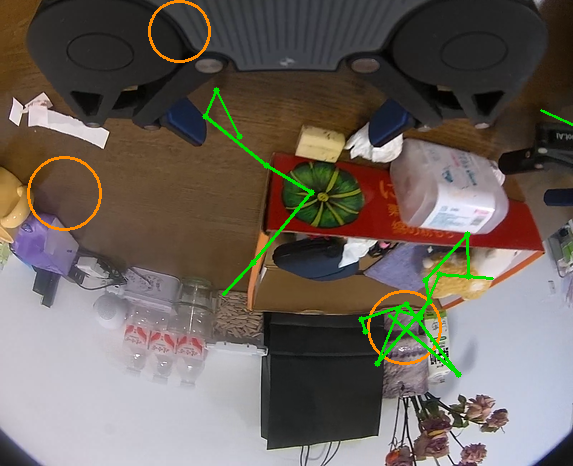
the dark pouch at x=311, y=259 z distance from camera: 10.1 inches.
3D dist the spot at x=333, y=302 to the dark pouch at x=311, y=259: 5.9 inches.
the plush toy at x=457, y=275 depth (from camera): 10.3 inches.
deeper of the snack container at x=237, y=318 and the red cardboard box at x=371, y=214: The snack container.
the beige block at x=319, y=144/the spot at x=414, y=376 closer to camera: The beige block at x=319, y=144.
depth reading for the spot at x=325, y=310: 14.3 inches.
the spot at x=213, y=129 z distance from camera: 7.4 inches.
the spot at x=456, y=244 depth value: 6.9 inches.
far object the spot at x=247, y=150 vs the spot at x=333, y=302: The spot at x=333, y=302.
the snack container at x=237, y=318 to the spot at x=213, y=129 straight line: 16.1 inches.
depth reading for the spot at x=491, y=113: 2.6 inches.
